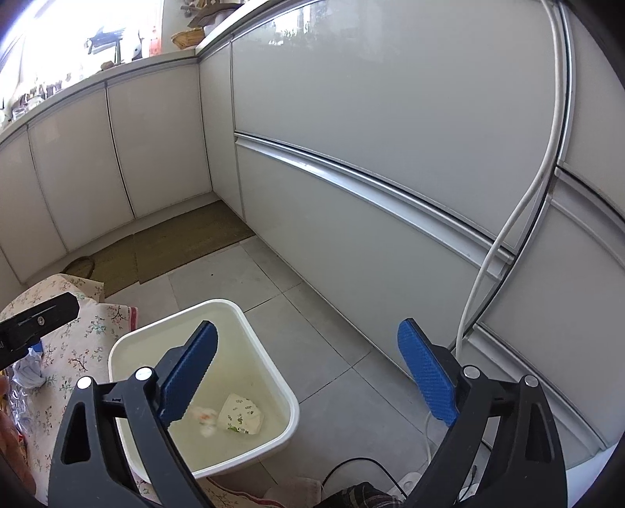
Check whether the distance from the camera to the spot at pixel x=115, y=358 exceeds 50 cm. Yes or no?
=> No.
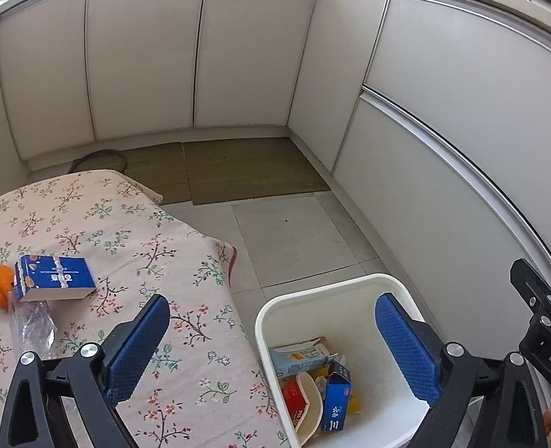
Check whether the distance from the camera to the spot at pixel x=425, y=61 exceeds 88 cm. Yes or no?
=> No.
